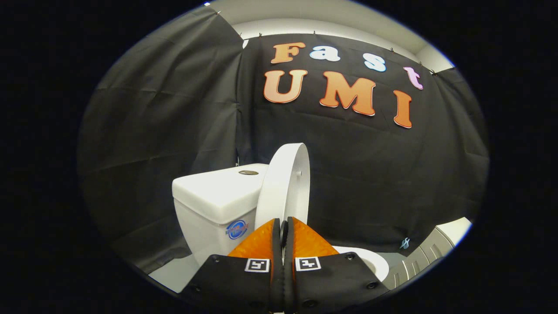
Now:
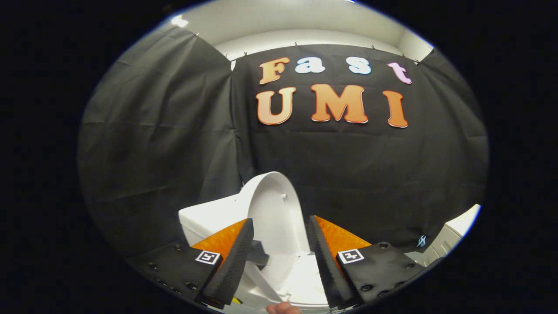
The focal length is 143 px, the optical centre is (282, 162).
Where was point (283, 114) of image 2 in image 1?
[290, 94]
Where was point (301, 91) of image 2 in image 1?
[312, 75]
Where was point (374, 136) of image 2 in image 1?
[378, 130]
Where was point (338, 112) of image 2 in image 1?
[346, 100]
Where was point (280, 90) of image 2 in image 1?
[290, 71]
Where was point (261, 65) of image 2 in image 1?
[275, 46]
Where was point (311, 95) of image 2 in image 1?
[322, 80]
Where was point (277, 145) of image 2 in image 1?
[278, 125]
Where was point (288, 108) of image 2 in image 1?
[297, 89]
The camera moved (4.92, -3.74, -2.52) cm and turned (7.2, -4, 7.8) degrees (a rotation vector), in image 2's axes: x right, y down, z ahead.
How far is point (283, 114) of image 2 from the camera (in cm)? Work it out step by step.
Same point in image 1: (290, 94)
Lens distortion: too large to triangulate
Depth ~ 100.9 cm
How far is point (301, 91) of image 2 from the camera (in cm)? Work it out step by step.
Same point in image 1: (312, 75)
Lens distortion: too large to triangulate
Depth ~ 94.9 cm
